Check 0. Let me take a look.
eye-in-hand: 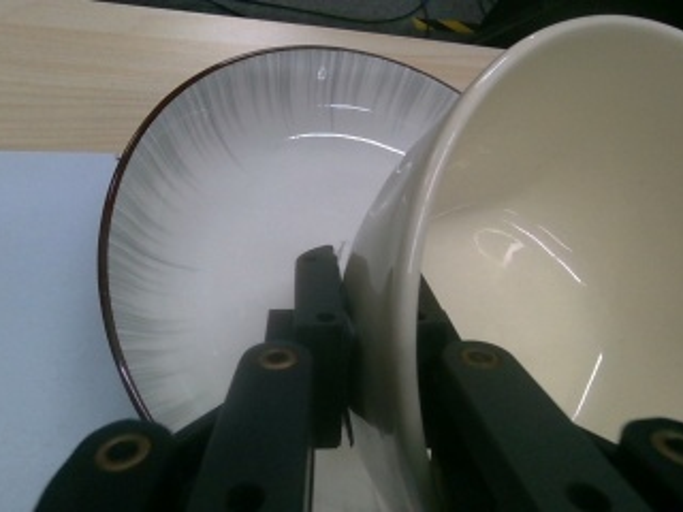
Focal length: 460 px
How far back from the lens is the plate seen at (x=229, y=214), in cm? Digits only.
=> 15.7
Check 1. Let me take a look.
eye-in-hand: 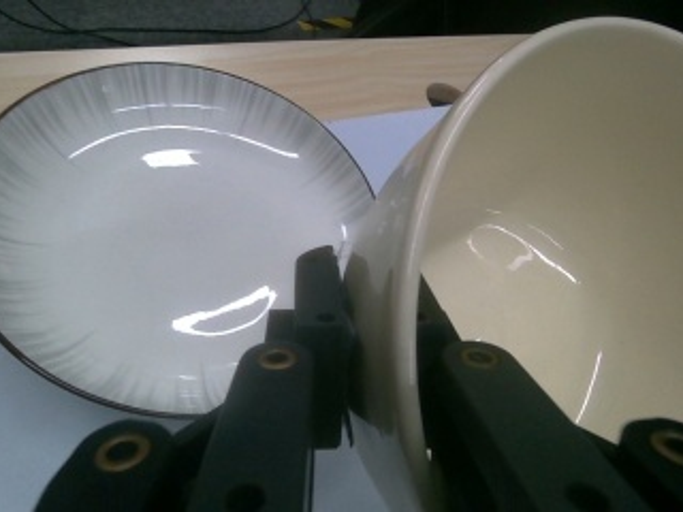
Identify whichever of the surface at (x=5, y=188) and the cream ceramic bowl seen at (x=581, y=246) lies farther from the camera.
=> surface at (x=5, y=188)
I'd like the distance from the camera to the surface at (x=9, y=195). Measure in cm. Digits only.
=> 17.8
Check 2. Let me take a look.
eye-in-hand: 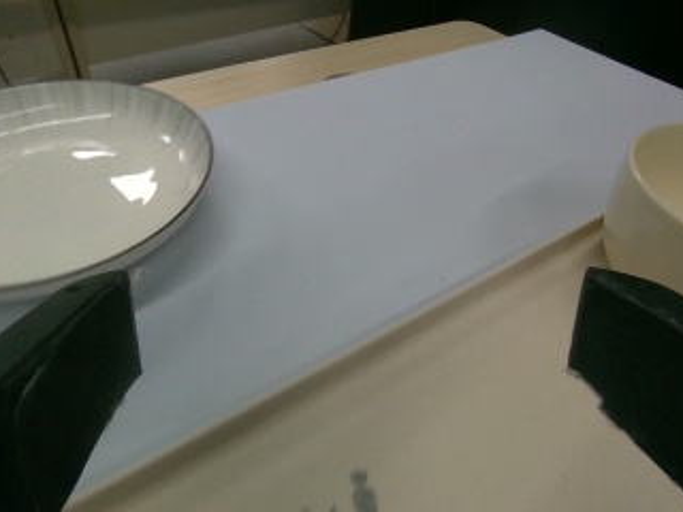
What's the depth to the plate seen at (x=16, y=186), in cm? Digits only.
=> 24.6
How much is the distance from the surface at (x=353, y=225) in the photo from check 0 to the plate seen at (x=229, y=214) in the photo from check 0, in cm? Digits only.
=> 4.8
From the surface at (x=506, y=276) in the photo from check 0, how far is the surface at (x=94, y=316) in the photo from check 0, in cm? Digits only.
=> 12.2
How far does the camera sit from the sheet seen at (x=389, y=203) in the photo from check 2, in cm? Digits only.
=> 27.9
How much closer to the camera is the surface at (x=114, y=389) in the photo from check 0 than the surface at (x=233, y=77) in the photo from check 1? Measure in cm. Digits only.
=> 11.6
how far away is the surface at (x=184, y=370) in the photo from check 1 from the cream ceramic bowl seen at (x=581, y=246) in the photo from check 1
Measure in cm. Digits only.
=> 14.7
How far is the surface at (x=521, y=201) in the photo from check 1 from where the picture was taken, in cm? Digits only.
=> 12.9
